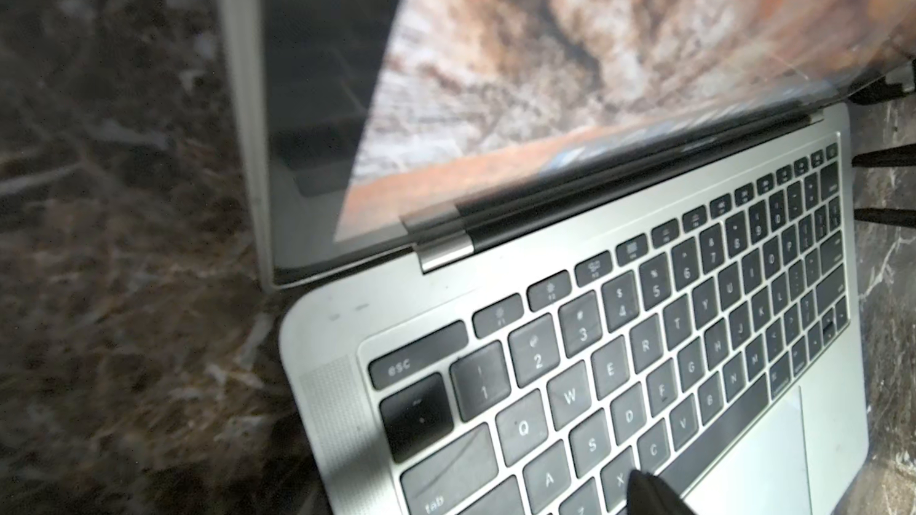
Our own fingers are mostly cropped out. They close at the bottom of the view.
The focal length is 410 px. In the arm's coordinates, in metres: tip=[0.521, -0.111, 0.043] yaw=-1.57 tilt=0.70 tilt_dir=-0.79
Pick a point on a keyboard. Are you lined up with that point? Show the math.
Keyboard: pixel (617, 370)
Where the gripper would land if it went straight down: (452, 469)
Gap right in the image: about 0.062 m
Gap up in the image: about 0.015 m
Image right, in the arm's axes = (cos(yaw), sin(yaw)) = (cos(-1.57), sin(-1.57)) = (0.001, -1.000)
Image up, in the arm's axes = (-sin(yaw), cos(yaw)) = (1.000, 0.001)
Move = gap right * image right + gap up * image up = 0.062 * (0.001, -1.000) + 0.015 * (1.000, 0.001) = (0.015, -0.062) m
New position = tip + move = (0.521, -0.111) + (0.015, -0.062) = (0.536, -0.173) m
Distance to move = sqrt(0.015^2 + (-0.062)^2) = 0.064 m
Lined up (within 0.02 m)? 0.064 >= 0.02, so no
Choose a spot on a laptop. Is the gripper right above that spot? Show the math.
Laptop: pixel (629, 276)
Where the gripper would land if it went straight down: (452, 469)
Gap right in the image: about 0.067 m
Gap up in the image: about 0.045 m
Image right, in the arm's axes = (cos(yaw), sin(yaw)) = (cos(-1.57), sin(-1.57)) = (0.001, -1.000)
Image up, in the arm's axes = (-sin(yaw), cos(yaw)) = (1.000, 0.001)
Move = gap right * image right + gap up * image up = 0.067 * (0.001, -1.000) + 0.045 * (1.000, 0.001) = (0.045, -0.067) m
New position = tip + move = (0.521, -0.111) + (0.045, -0.067) = (0.566, -0.178) m
Distance to move = sqrt(0.045^2 + (-0.067)^2) = 0.081 m
Lined up (within 0.02 m)? 0.081 >= 0.02, so no
